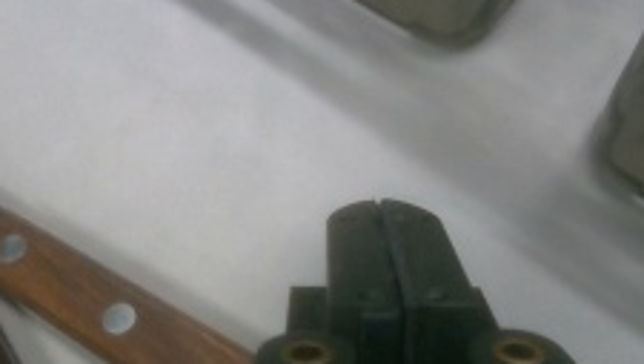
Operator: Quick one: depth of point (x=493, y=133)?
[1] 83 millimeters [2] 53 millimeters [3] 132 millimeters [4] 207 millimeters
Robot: [3]
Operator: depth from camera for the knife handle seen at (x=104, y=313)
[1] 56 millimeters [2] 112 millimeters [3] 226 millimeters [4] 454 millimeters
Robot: [2]
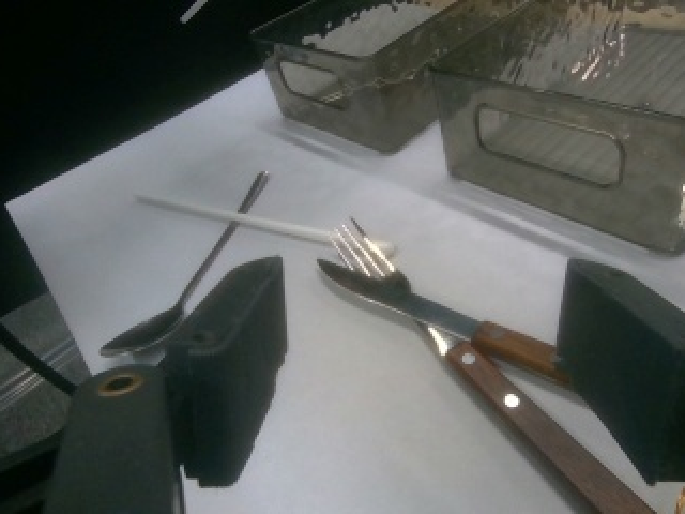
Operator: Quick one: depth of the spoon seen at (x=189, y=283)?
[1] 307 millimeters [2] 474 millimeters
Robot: [1]
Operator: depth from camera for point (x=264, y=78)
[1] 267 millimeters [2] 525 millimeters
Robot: [2]
